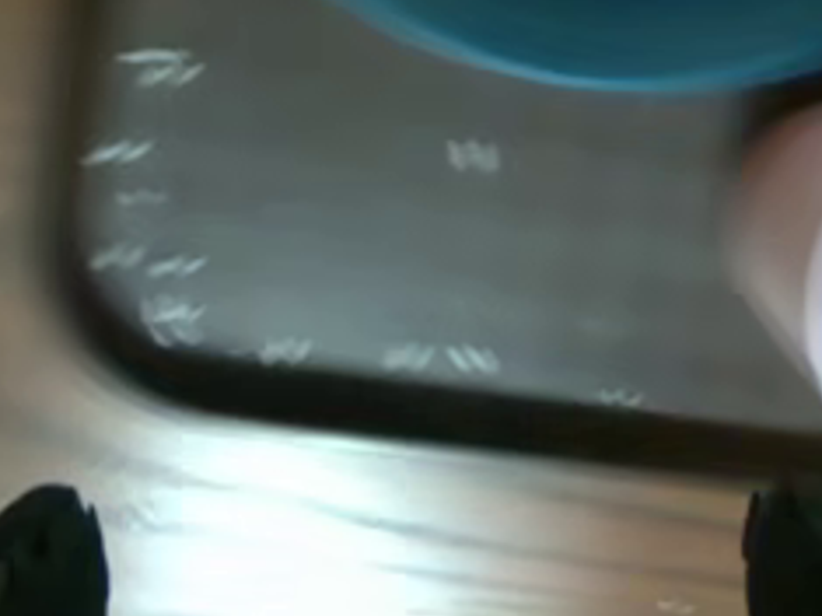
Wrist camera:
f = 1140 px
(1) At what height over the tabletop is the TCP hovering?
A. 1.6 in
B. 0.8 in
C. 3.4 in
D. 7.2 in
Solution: D. 7.2 in
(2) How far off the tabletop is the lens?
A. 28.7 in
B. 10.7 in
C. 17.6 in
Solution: B. 10.7 in
